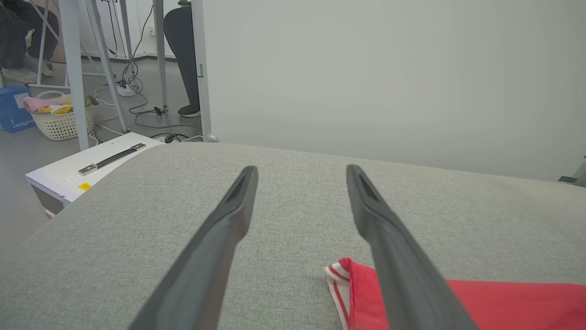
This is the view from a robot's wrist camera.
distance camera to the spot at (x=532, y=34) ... 43.8 centimeters
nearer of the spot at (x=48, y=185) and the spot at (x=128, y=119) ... The spot at (x=48, y=185)
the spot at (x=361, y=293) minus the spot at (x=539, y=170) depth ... -37.9 centimeters
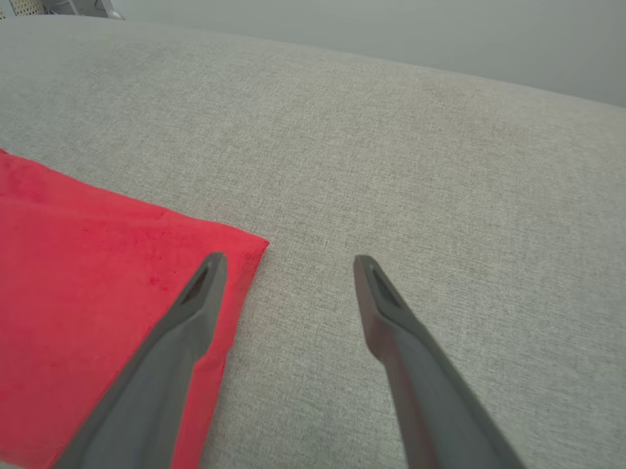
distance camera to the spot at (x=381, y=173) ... 23.8 centimeters
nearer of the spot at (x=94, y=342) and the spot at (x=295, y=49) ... The spot at (x=94, y=342)
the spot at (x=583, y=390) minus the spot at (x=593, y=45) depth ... -20.8 centimeters
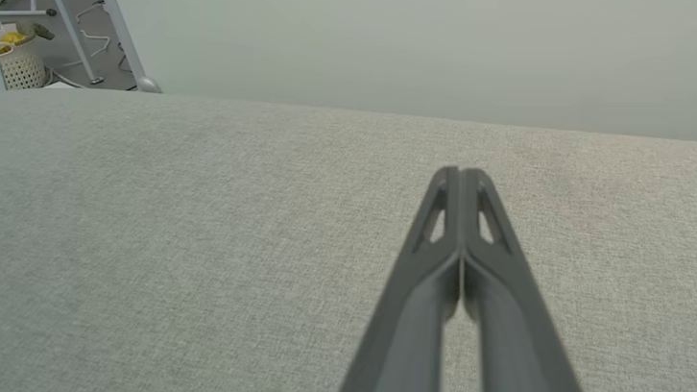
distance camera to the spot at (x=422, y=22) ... 52.6 centimeters
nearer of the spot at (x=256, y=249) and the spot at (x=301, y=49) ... The spot at (x=256, y=249)
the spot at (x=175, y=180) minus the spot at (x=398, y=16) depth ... -13.9 centimeters
